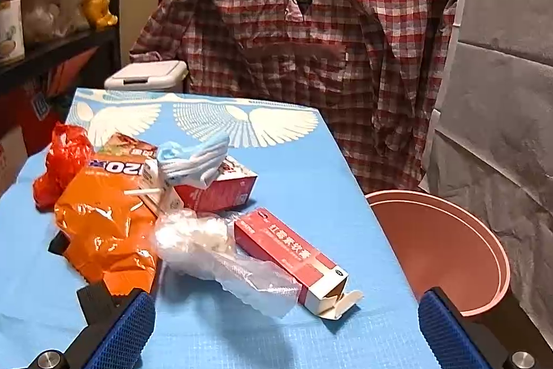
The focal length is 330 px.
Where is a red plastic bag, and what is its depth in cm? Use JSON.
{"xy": [69, 152], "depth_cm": 31.1}
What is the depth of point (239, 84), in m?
0.95
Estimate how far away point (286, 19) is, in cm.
78.1
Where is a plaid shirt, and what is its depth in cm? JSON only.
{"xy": [337, 20], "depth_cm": 73.0}
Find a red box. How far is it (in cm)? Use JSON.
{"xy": [259, 230], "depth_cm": 28.0}
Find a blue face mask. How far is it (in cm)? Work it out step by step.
Pixel: (195, 164)
Endpoints: (192, 146), (198, 187)
Span in the image = √((198 - 192)² + (187 - 146)²) = 41 px
Actual span ≈ 3.4 cm
Distance from the camera = focal length · actual span / span in the image = 330 · 3.4 / 41 = 27.4 cm
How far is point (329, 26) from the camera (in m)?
0.75
